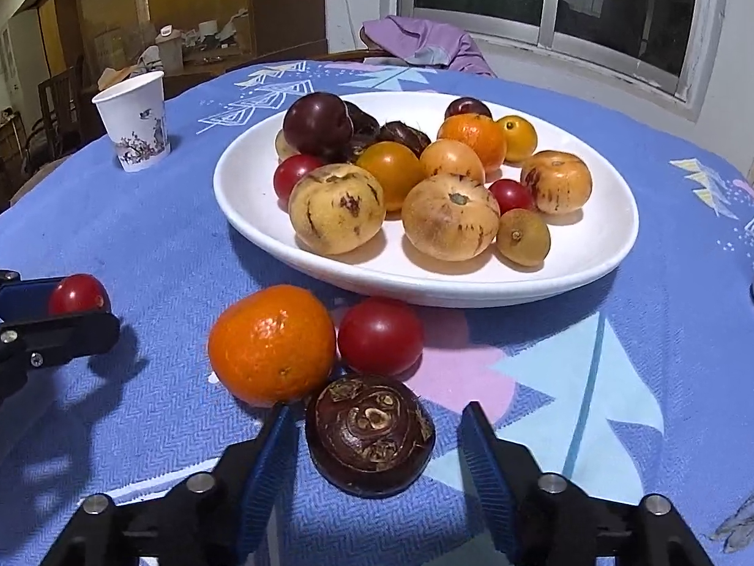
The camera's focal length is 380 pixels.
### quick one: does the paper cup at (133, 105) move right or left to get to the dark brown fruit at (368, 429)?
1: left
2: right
2

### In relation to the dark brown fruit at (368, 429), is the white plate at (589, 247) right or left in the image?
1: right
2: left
1

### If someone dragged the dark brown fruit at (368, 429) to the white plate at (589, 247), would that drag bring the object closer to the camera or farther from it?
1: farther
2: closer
1

